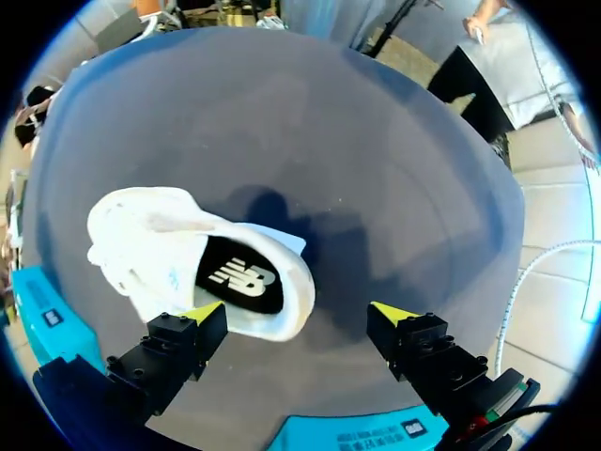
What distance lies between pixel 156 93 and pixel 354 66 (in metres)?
0.32

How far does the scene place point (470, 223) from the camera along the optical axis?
0.26 m

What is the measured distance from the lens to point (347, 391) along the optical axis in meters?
0.24

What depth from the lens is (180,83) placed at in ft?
0.66

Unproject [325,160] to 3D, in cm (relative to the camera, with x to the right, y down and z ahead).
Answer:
(3.2, -8.5, 22.9)

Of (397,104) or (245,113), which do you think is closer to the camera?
(245,113)

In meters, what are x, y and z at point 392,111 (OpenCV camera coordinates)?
(0.142, -0.181, 0.240)

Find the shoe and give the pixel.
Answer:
[179, 255]

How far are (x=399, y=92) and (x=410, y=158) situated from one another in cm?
12.5

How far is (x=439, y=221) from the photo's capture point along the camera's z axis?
251 mm

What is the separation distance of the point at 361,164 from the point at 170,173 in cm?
24.4

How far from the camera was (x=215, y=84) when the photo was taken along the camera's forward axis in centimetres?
20.9

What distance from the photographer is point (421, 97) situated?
247mm

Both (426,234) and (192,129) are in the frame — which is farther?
(426,234)

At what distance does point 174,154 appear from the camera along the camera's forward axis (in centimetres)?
20.7

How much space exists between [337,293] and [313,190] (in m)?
0.13

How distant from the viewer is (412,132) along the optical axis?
244mm
